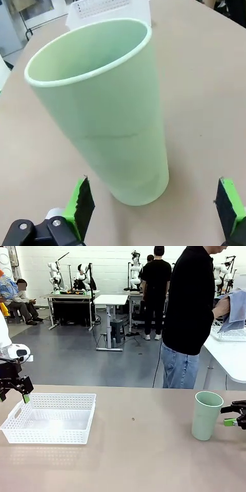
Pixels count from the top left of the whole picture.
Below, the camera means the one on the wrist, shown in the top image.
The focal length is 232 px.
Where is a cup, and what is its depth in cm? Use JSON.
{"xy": [107, 108], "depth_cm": 12.5}
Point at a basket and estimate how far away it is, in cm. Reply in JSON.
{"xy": [107, 2], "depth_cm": 72.0}
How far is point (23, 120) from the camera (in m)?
0.37
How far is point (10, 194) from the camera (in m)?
0.26
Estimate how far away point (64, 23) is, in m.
0.78
